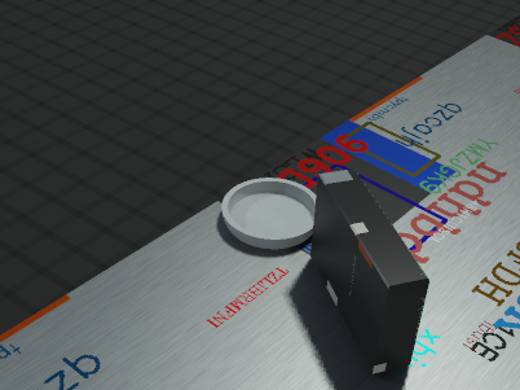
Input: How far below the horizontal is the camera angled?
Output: about 37 degrees
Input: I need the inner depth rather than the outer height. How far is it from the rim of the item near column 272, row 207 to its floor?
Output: about 0.7 centimeters
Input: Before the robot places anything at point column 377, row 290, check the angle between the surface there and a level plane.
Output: about 90 degrees
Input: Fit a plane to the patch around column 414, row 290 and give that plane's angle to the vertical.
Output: about 0 degrees
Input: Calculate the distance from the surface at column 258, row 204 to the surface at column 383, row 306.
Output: about 14.0 centimeters
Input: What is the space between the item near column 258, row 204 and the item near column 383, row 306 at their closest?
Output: about 1.0 centimeters
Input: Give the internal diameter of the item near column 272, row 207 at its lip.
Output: about 4.9 centimeters
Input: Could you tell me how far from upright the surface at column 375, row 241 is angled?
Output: about 90 degrees
